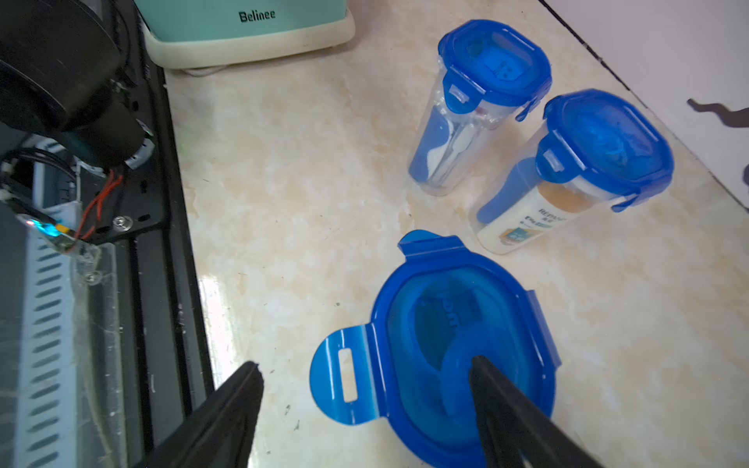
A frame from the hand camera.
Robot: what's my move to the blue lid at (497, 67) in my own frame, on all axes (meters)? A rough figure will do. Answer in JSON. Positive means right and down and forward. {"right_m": 0.10, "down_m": -0.10, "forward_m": 0.17}
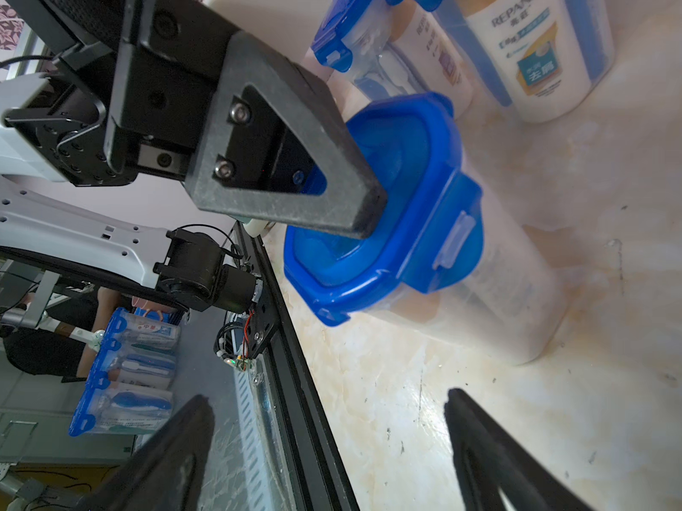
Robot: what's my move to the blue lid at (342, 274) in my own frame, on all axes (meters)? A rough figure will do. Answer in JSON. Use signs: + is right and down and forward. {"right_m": 0.00, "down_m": -0.03, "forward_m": 0.02}
